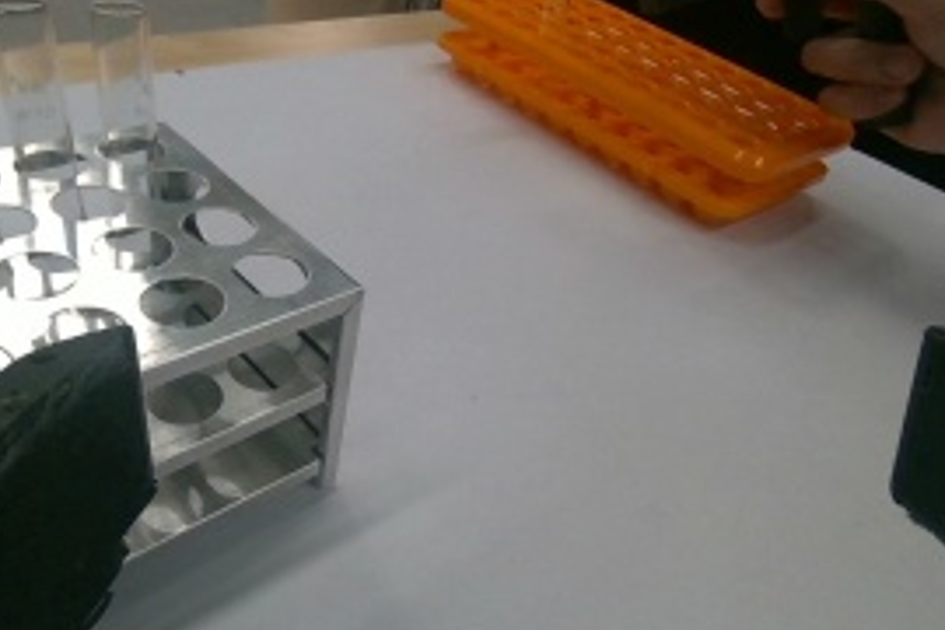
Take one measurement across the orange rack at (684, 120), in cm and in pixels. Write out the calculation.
True size ≈ 24.4 cm
Edge pixels: (446, 6), (803, 184)
Apparent size = √((803 − 446)² + (184 − 6)²) = 399 px
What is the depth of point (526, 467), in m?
0.252
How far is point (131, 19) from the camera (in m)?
0.199
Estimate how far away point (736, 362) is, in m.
0.321
